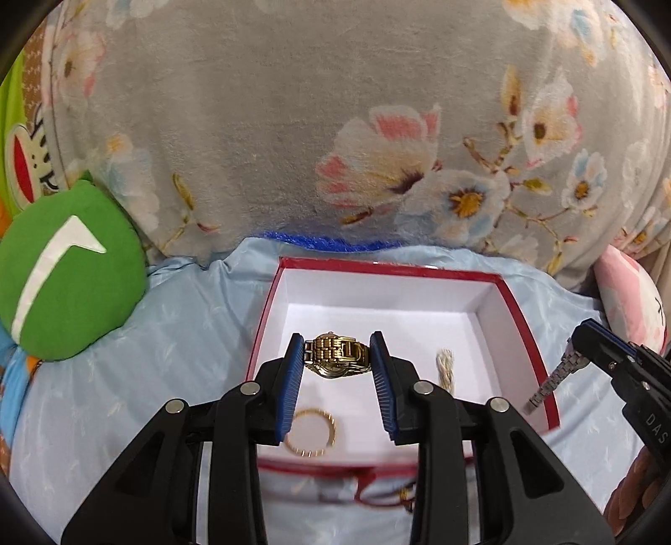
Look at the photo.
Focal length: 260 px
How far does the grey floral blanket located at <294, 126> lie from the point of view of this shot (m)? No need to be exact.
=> 0.30 meters
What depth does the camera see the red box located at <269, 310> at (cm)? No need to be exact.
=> 28 centimeters
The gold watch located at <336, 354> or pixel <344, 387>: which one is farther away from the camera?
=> Pixel <344, 387>
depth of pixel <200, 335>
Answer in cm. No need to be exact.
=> 33 centimeters
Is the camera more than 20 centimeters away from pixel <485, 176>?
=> Yes
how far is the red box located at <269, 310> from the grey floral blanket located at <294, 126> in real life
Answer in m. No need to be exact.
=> 0.24 meters
